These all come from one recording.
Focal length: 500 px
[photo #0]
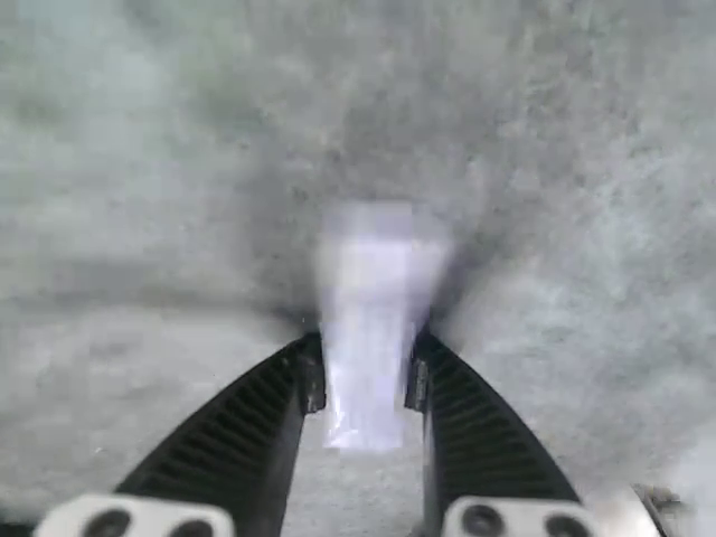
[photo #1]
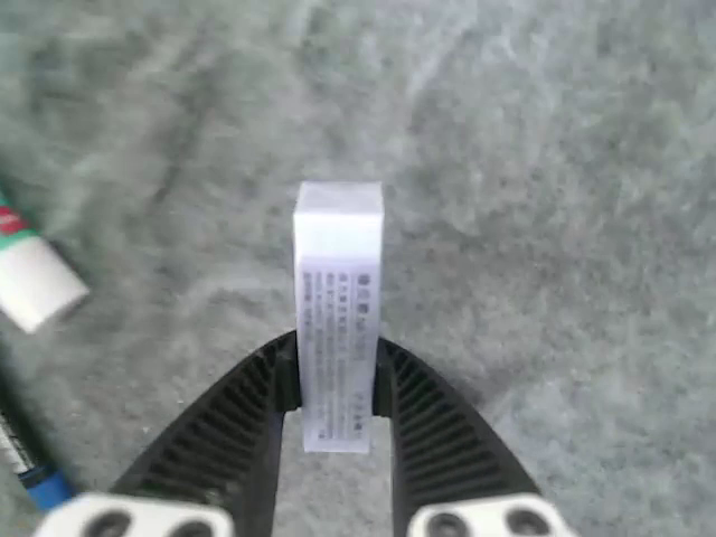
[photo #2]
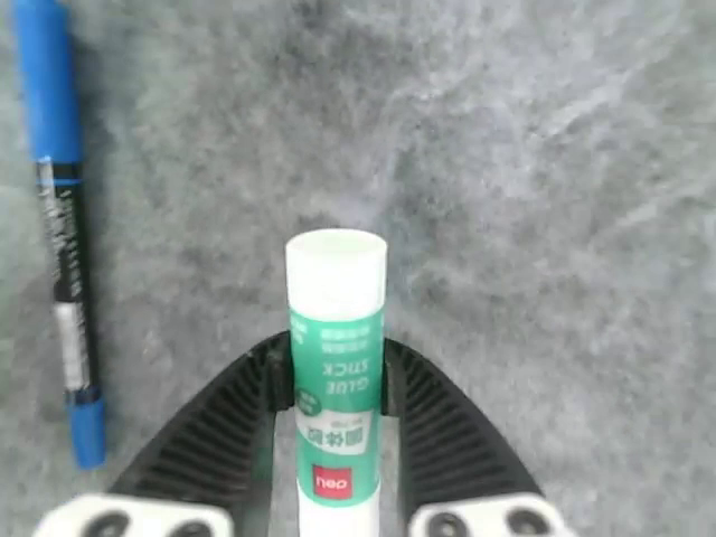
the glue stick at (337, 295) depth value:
0.107 m
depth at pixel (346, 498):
0.126 m
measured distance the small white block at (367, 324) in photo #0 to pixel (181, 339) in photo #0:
0.042 m
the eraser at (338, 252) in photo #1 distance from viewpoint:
0.105 m
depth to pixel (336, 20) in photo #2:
0.133 m
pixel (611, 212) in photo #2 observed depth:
0.149 m
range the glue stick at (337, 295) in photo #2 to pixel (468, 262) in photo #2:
0.059 m
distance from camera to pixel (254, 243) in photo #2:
0.152 m
